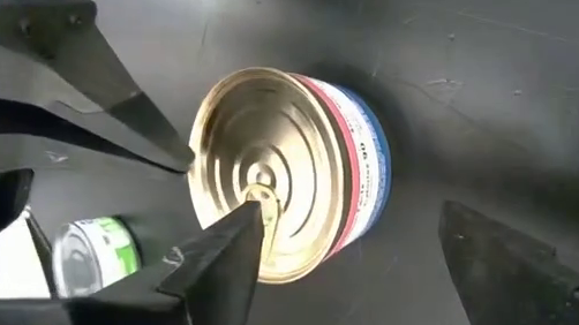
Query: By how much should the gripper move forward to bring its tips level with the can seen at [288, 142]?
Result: 3.7cm.
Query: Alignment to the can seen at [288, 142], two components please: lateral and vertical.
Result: Left: 2.4cm, up: 1.2cm.
